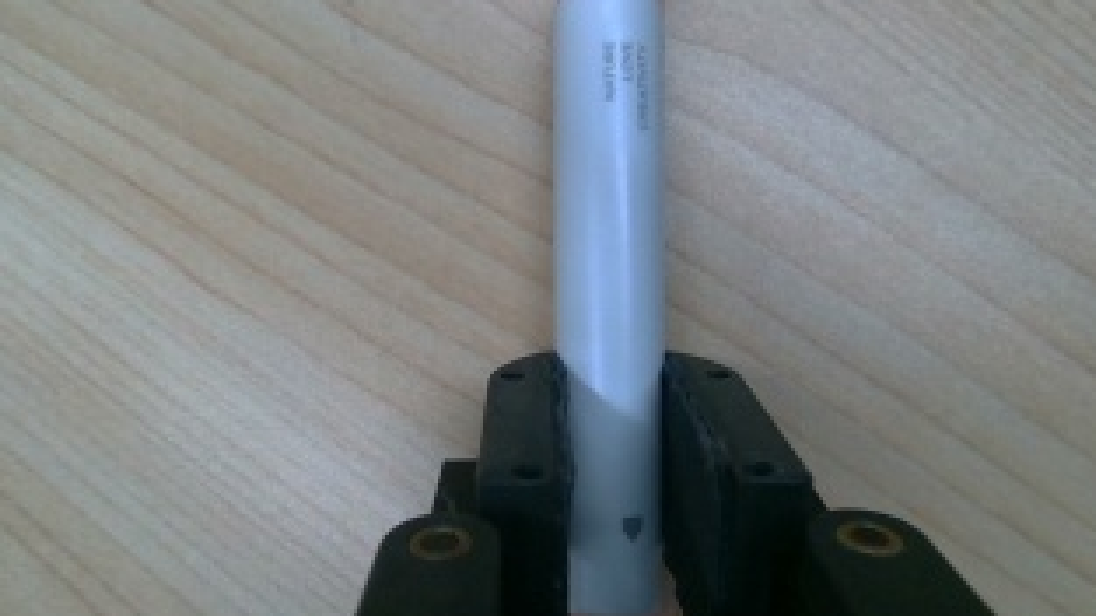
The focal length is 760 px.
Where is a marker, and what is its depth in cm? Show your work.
Location: (611, 36)
Edges: (558, 280), (663, 280)
Apparent size = 663 - 558 = 105 px
Actual size ~ 1.2 cm
Distance from the camera = focal length * actual size / apparent size = 760 * 1.2 / 105 = 8.7 cm
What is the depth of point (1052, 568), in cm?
11.1
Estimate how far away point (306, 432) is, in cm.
11.1
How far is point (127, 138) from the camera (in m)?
0.111
